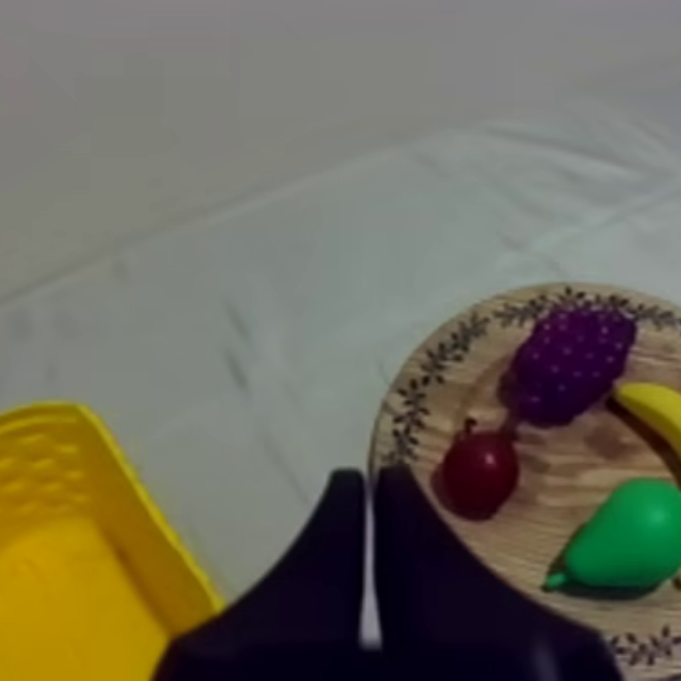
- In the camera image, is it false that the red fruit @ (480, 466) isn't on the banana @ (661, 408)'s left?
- yes
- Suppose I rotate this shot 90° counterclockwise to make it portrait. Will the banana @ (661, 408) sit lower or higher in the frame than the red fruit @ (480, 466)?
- higher
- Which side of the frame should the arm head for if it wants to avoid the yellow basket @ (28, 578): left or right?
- right
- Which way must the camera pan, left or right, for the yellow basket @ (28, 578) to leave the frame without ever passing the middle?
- right
